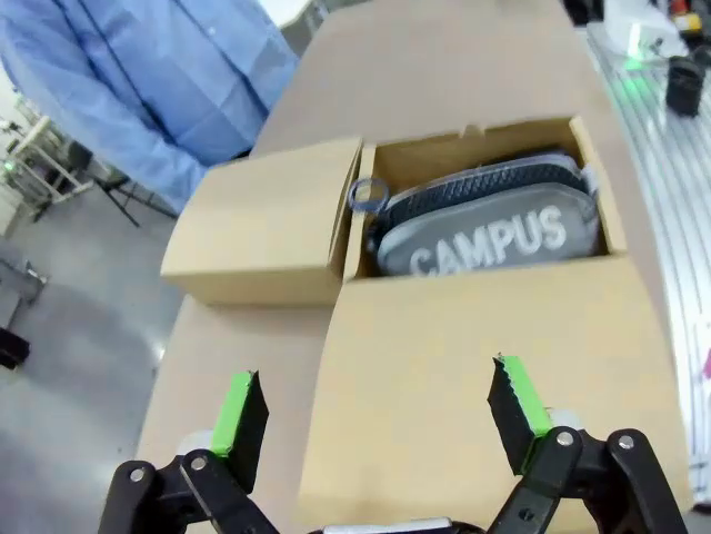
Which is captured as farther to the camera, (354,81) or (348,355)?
(354,81)

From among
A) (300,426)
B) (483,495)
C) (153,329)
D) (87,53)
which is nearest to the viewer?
(483,495)

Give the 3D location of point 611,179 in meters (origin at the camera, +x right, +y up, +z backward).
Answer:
(0.298, 0.108, -0.395)

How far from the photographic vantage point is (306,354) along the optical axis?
0.43 metres

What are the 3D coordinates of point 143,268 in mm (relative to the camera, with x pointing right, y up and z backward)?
(-1148, 23, -1984)

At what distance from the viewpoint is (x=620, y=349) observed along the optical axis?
21.0 cm

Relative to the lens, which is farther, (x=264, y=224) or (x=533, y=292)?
(x=264, y=224)

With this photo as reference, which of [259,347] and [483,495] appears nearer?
[483,495]

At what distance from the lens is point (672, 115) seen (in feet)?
1.82

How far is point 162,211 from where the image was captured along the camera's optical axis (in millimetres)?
2145

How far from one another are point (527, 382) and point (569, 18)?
0.80 meters

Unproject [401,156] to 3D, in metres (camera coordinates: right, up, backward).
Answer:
(0.053, 0.133, -0.444)

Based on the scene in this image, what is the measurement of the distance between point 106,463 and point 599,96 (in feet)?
6.78

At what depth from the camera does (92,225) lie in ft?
8.41

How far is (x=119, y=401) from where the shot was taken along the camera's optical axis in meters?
1.57

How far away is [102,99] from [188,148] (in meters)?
0.22

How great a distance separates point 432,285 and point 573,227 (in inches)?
4.83

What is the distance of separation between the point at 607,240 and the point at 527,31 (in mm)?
543

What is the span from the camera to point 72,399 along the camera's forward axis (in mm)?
1708

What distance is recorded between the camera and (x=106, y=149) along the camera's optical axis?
61.8 centimetres

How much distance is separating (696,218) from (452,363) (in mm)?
512

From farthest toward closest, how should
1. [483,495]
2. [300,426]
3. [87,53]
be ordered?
[87,53] → [300,426] → [483,495]

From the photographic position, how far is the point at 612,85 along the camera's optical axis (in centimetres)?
64.2
